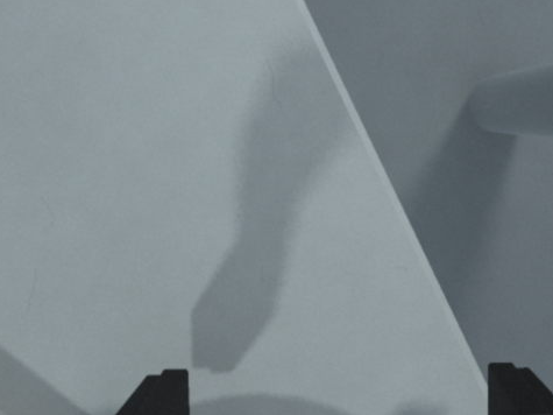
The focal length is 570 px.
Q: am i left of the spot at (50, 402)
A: no
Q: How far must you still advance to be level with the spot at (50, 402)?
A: 15 mm
